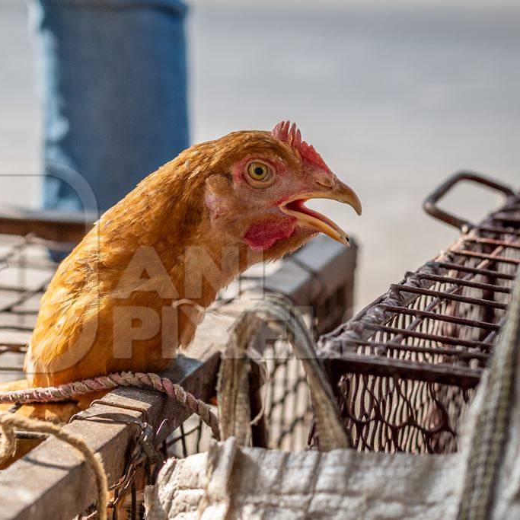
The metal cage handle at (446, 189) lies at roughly 1385mm from the camera.
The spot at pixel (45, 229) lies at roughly 1529mm from the camera.
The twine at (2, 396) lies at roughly 992mm from the camera.
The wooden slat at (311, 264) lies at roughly 1467mm from the camera.
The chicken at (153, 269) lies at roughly 999mm from the camera.
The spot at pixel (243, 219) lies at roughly 1011mm from the camera.
